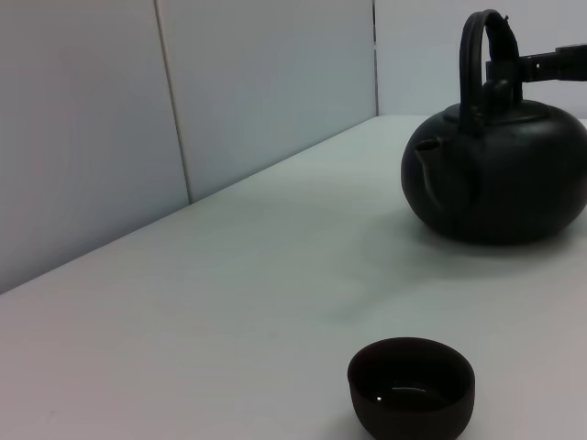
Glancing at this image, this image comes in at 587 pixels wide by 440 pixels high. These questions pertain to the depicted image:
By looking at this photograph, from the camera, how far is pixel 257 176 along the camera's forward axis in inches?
24.56

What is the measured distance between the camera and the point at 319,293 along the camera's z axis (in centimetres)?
36.1

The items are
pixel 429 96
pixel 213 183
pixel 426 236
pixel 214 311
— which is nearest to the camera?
pixel 214 311

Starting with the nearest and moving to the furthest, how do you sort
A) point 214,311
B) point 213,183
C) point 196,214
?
point 214,311 < point 196,214 < point 213,183

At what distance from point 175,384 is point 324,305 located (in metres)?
0.103

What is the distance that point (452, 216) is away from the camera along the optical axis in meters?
0.383

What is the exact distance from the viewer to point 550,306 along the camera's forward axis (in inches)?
12.53

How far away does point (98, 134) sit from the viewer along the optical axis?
464 mm

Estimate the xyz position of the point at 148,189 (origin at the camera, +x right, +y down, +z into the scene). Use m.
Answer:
(-0.128, -0.031, 0.515)

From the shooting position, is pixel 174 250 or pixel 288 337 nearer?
pixel 288 337

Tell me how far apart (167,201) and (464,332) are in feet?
1.061

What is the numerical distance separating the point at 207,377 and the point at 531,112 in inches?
10.51

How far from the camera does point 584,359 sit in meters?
0.272

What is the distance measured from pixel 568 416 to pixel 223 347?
0.570 ft

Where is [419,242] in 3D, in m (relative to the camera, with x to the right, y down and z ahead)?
(0.098, 0.015, 0.416)

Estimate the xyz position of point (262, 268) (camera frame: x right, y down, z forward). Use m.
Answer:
(-0.018, 0.033, 0.405)

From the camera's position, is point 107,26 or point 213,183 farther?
point 213,183

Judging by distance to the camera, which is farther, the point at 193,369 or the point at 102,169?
the point at 102,169

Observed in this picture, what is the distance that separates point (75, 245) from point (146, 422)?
0.239 meters

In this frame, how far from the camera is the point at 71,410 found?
280 millimetres

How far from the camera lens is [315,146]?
72.3cm

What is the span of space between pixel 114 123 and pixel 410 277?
0.278 meters

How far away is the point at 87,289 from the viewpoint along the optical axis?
406 mm
